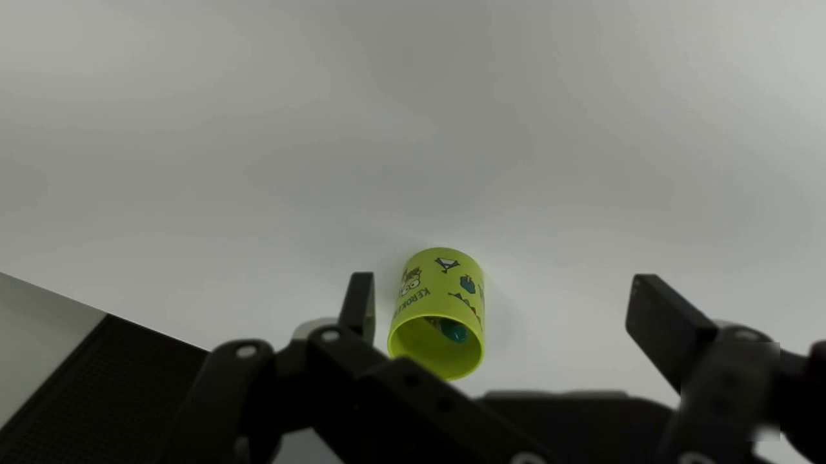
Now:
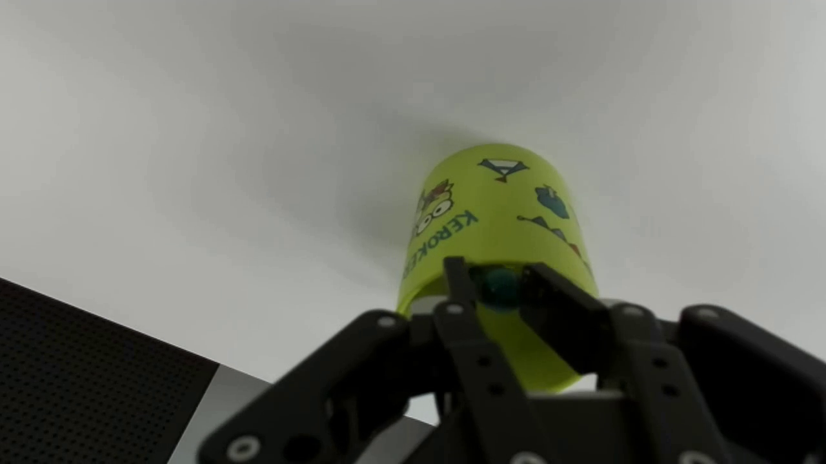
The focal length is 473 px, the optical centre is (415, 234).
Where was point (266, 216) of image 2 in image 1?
[309, 292]
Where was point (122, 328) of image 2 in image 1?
[197, 359]
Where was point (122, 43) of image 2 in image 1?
[240, 215]
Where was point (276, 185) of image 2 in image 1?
[314, 276]
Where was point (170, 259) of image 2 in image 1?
[254, 316]
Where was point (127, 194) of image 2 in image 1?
[233, 282]
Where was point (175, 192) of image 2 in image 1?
[260, 281]
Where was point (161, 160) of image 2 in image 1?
[254, 265]
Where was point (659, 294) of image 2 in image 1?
[530, 328]
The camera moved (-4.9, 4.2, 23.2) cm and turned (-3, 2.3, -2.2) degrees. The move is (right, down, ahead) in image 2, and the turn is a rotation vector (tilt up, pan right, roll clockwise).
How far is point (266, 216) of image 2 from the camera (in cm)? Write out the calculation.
Match in image 1: (309, 292)
Lens distortion: small
Without the rotation = (309, 292) rotated by (3, -2.3, 2.2) degrees = (288, 263)
Shift in y = 263 - 216 = 47 px
Pixels from centre = 263 - 234 = 29 px
Depth = (focal length · move down - pixels from centre · move ahead) / shift = (473 · 4.2 - 29 · 23.2) / 47 = (1986.6 - 672.8) / 47 = 1313.8 / 47 = 28.0 cm
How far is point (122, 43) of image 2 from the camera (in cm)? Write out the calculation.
Match in image 1: (240, 215)
Lens distortion: small
Without the rotation = (240, 215) rotated by (3, -2.3, 2.2) degrees = (219, 182)
Shift in y = 182 - 43 = 139 px
Pixels from centre = 182 - 234 = -52 px
Depth = (focal length · move down - pixels from centre · move ahead) / shift = (473 · 4.2 - (-52) · 23.2) / 139 = (1986.6 - (-1206.4)) / 139 = 3193 / 139 = 23.0 cm
